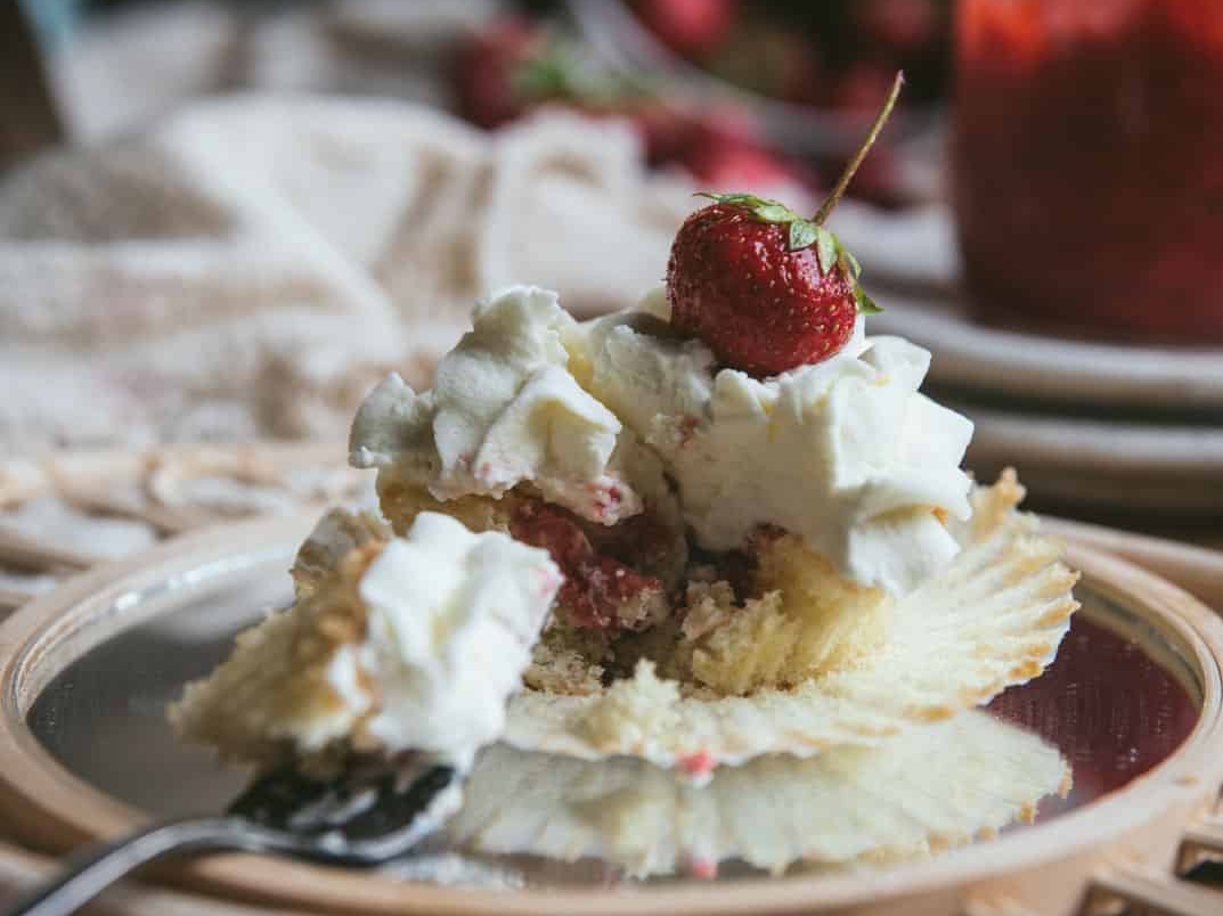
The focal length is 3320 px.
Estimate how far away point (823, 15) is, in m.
0.786
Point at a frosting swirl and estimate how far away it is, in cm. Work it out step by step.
Position in the image: (690, 436)
Edges: (382, 387), (967, 480)
Span in the image = √((967 − 382)² + (480 − 387)²) = 592 px
Actual span ≈ 6.1 cm
Depth = focal length × actual span ÷ span in the image = 3320 × 6.1 ÷ 592 = 34.2 cm
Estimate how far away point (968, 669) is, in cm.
34.7
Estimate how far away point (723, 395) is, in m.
0.339
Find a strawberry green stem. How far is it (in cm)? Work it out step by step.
Position in the image: (862, 152)
Edges: (818, 223), (901, 70)
Span in the image = √((901 − 818)² + (223 − 70)²) = 174 px
Actual span ≈ 1.7 cm
Depth = focal length × actual span ÷ span in the image = 3320 × 1.7 ÷ 174 = 32.4 cm
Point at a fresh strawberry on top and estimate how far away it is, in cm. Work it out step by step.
Position in the image: (769, 278)
Edges: (703, 342), (901, 78)
Span in the image = √((901 − 703)² + (342 − 78)²) = 330 px
Actual span ≈ 3.4 cm
Depth = focal length × actual span ÷ span in the image = 3320 × 3.4 ÷ 330 = 34.2 cm
